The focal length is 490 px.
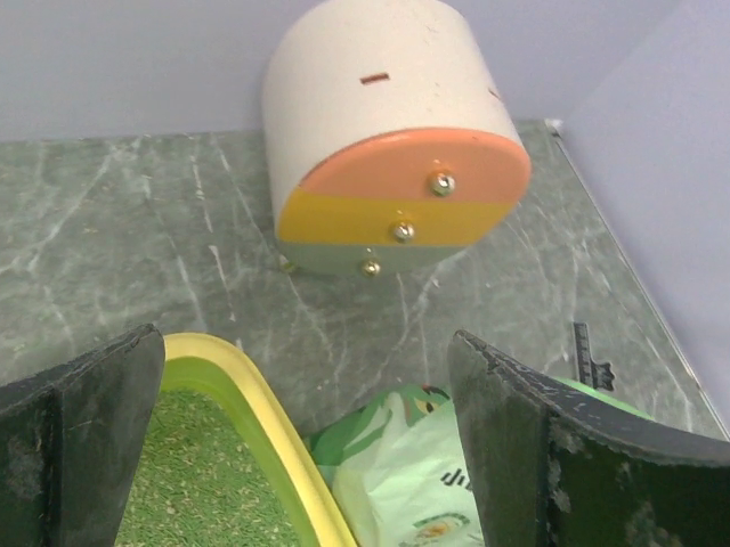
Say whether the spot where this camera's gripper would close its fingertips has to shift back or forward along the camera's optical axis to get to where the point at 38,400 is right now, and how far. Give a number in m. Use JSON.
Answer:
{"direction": "back", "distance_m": 0.067}

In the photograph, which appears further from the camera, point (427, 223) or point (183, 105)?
point (183, 105)

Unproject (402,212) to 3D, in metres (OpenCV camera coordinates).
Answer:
(0.033, -0.055, 0.452)

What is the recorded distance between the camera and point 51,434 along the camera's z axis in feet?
0.274

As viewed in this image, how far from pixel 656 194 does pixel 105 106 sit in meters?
0.775

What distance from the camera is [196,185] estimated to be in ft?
1.862

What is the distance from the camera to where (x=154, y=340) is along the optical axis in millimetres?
136

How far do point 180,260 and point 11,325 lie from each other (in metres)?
0.170

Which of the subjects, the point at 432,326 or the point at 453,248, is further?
the point at 432,326

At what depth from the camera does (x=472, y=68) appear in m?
0.432

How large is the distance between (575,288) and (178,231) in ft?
1.766

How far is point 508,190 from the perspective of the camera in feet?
1.516

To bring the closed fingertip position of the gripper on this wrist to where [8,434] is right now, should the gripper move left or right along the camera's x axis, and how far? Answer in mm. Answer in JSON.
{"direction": "left", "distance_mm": 37}

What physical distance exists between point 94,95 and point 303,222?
0.279m

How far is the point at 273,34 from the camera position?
20.16 inches

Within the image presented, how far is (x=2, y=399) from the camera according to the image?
84 millimetres

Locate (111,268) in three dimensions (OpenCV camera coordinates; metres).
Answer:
(-0.262, -0.005, 0.488)

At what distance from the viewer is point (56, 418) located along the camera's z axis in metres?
0.085

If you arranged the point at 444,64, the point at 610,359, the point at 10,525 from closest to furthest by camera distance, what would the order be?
the point at 10,525
the point at 444,64
the point at 610,359

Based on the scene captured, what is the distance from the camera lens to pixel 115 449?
11.0 centimetres

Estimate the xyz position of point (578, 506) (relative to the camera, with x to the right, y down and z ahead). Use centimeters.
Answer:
(3.1, 3.4, 7.4)

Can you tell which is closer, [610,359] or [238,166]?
[238,166]

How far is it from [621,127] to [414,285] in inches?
18.43

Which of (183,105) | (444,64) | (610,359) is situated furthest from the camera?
(610,359)

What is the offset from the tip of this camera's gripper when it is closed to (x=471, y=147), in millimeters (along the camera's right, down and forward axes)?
(101, -116, 243)

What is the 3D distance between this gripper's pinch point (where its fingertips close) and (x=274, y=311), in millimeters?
394

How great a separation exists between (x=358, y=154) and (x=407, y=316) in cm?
26.9
